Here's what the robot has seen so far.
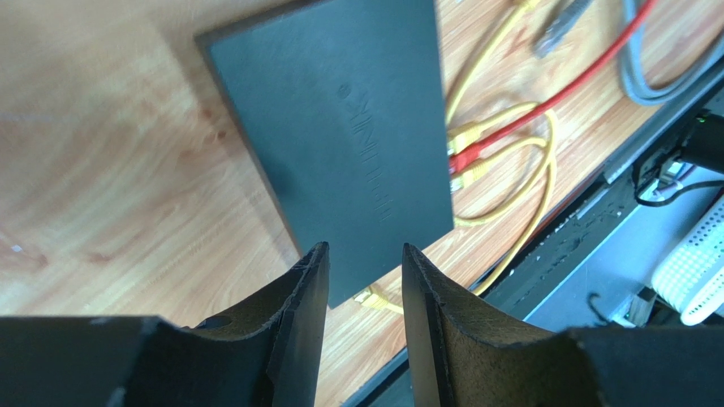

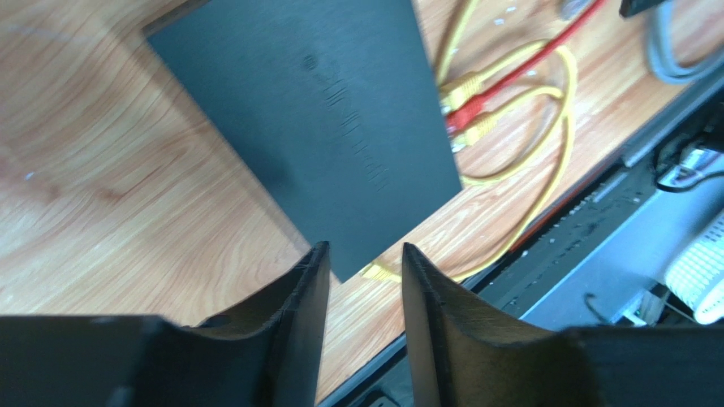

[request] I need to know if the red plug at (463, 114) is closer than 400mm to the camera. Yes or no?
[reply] Yes.
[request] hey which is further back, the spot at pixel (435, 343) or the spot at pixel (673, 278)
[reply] spot at pixel (673, 278)
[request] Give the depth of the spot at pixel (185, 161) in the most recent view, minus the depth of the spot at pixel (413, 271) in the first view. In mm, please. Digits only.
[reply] 54
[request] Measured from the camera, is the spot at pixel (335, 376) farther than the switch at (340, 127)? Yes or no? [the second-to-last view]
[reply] Yes.
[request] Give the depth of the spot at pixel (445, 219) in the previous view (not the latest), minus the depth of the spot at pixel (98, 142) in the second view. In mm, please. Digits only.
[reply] 95
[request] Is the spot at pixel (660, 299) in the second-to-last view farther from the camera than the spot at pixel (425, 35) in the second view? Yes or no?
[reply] Yes.
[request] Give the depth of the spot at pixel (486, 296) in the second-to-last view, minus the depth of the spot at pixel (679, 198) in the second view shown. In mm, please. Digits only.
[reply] -166
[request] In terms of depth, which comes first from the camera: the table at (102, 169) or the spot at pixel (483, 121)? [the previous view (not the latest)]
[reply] table at (102, 169)
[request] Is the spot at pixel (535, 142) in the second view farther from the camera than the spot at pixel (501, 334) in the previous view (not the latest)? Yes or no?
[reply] Yes.
